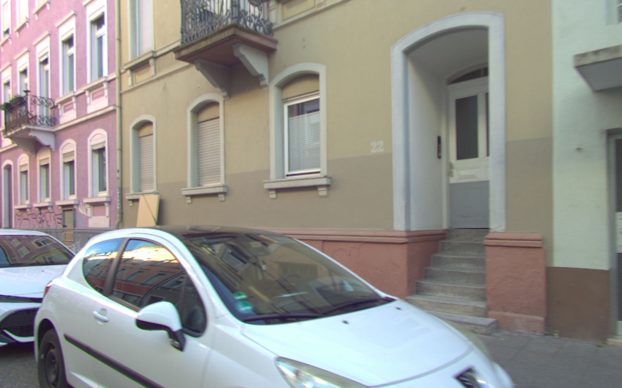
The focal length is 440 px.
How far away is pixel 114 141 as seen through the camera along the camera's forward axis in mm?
11763

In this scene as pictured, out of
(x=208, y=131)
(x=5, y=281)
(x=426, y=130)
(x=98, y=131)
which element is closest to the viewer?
(x=5, y=281)

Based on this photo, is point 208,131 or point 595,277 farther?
point 208,131

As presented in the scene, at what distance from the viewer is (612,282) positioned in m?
4.49

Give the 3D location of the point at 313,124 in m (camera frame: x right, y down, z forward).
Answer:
(0.05, -1.14, 7.51)

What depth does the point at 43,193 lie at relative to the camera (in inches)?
609

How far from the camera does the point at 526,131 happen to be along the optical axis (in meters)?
5.14

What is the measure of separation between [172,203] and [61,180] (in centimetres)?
658

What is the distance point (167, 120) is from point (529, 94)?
302 inches

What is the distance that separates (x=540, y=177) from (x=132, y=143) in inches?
371

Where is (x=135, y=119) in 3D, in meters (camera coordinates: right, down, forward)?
(-4.45, -1.83, 11.07)

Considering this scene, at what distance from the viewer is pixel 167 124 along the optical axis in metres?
10.0

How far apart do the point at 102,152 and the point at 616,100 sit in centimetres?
1255

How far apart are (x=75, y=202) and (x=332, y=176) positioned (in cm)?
976

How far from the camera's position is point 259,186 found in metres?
7.95

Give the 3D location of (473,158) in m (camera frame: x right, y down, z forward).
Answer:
(2.54, -0.54, 6.94)

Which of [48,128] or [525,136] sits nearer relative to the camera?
[525,136]

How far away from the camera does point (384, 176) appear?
20.7 ft

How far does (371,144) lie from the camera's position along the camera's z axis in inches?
253

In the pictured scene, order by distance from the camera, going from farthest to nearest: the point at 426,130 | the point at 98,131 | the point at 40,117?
the point at 40,117, the point at 98,131, the point at 426,130

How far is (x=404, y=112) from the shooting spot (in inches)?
240

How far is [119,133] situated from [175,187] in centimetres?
290
